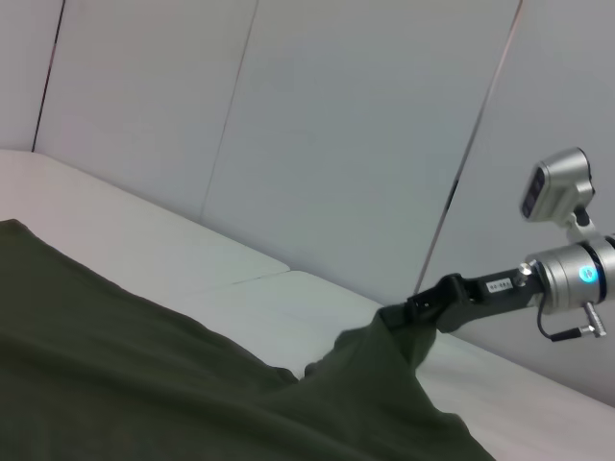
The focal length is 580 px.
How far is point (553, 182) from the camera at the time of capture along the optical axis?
1.870 feet

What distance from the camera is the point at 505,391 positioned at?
67.4 cm

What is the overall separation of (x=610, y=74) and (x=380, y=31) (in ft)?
1.019

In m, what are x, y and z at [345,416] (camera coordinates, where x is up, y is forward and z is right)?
(-0.147, 0.474, 0.036)

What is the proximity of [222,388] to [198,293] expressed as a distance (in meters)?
0.227

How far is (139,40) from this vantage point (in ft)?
3.386

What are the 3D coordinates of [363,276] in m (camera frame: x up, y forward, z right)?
(-0.063, 0.885, 0.095)

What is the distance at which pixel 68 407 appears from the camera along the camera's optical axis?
1.269 feet

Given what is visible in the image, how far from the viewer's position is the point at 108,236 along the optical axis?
77.5 centimetres

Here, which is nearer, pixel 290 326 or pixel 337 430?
pixel 337 430

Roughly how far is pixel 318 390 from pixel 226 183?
55.5 centimetres

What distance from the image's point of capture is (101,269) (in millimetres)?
651

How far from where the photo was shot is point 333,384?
1.651ft

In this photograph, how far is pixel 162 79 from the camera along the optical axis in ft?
3.346

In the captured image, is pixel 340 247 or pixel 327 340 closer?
pixel 327 340

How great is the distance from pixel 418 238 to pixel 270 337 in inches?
12.89

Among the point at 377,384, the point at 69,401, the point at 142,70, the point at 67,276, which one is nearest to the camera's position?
the point at 69,401

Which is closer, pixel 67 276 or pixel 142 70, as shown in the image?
pixel 67 276

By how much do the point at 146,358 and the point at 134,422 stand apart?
9.0 centimetres

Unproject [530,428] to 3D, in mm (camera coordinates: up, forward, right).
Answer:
(-195, 594, 231)

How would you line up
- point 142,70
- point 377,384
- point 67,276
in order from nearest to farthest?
point 377,384
point 67,276
point 142,70

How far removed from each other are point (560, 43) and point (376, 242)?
0.357 m

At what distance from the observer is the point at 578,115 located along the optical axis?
2.465 ft
